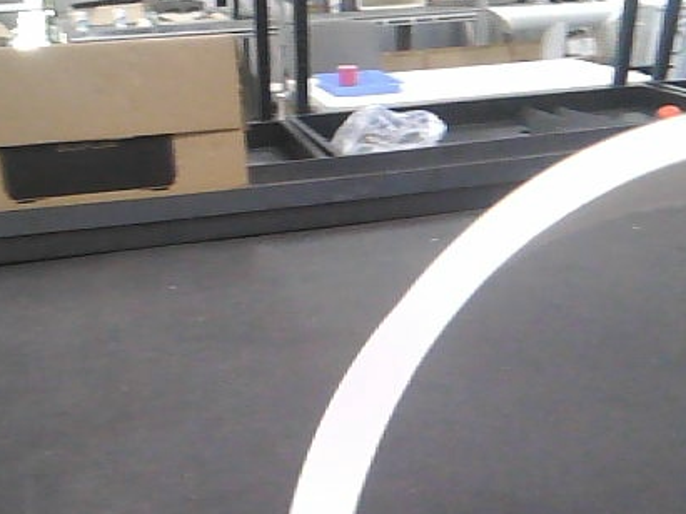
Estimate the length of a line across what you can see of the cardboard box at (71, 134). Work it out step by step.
Real size ~ 21.1 cm
Opposite edges: (64, 46), (77, 202)
Size in pixels = sqrt((77 - 64)**2 + (202 - 46)**2) = 157 px
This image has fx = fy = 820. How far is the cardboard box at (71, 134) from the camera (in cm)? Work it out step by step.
Depth = focal length * real size / size in pixels = 820 * 21.1 / 157 = 110.2 cm
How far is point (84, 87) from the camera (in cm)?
112.7
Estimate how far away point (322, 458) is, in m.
0.141
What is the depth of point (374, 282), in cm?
109.8
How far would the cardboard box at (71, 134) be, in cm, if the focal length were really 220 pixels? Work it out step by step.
Depth = focal length * real size / size in pixels = 220 * 21.1 / 157 = 29.6 cm
